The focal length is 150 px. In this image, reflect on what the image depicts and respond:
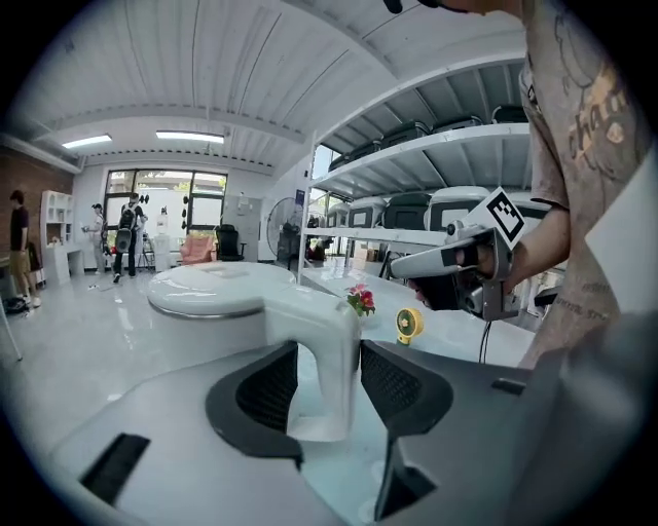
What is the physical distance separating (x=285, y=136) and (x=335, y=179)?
208.8cm

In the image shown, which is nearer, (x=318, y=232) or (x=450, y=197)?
(x=450, y=197)

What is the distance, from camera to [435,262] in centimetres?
15.6

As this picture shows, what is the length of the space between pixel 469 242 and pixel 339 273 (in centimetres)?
137.3

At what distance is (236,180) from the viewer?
11.308 feet

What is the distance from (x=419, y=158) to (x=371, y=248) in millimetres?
4864

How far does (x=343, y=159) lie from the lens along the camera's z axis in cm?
114.0

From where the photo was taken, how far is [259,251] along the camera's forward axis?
154.49 inches

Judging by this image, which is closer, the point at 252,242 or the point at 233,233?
the point at 233,233

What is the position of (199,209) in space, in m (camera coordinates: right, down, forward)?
(-3.295, -1.380, 3.173)

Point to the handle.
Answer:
[324, 344]

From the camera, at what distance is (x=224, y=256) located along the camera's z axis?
9.837 ft

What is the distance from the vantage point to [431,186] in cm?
97.6

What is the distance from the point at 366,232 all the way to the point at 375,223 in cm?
21.2

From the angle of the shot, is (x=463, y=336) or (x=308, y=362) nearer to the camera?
(x=308, y=362)

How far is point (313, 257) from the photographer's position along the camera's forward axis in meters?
5.265

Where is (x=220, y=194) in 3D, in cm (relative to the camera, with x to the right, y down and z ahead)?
(-284.1, -179.2, 338.7)

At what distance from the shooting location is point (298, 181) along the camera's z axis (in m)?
4.377
